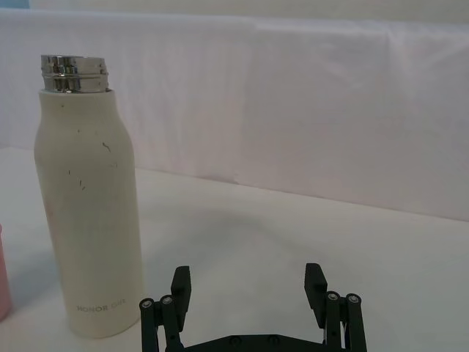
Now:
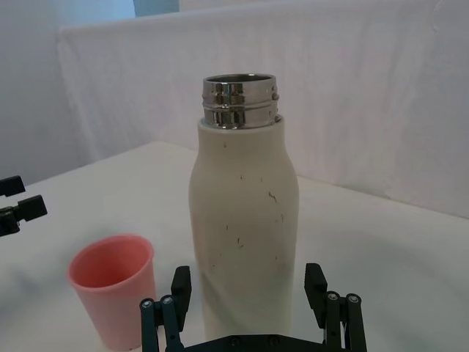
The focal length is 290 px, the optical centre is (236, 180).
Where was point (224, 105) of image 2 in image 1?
[60, 74]
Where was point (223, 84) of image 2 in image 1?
[58, 57]
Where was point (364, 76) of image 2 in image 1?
[208, 84]
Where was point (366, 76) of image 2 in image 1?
[209, 84]
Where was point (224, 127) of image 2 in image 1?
[61, 91]
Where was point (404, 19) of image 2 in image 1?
[232, 41]
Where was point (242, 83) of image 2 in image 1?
[74, 58]
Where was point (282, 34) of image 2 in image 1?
[138, 44]
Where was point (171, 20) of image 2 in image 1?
[17, 16]
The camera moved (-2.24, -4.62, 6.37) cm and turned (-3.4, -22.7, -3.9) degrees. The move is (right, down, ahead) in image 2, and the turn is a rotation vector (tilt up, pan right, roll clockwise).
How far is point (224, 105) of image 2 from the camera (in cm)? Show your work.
In image 1: (60, 74)
Lens distortion: small
Without the rotation = (60, 74) rotated by (3.4, 22.7, 3.9) degrees = (197, 63)
Shift in y = 63 - 105 = -42 px
Pixels from centre = 63 - 180 = -117 px
Depth = (focal length * move down - pixels from centre * move ahead) / shift = (290 * (-4.62) - (-117) * 6.37) / (-42) = (-1339.8 - (-745.29)) / (-42) = -594.51 / (-42) = 14.2 cm
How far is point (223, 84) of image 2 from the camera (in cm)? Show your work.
In image 1: (58, 57)
Lens distortion: small
Without the rotation = (58, 57) rotated by (3.4, 22.7, 3.9) degrees = (196, 47)
Shift in y = 47 - 84 = -37 px
Pixels from centre = 47 - 180 = -133 px
Depth = (focal length * move down - pixels from centre * move ahead) / shift = (290 * (-4.62) - (-133) * 6.37) / (-37) = (-1339.8 - (-847.21)) / (-37) = -492.59 / (-37) = 13.3 cm
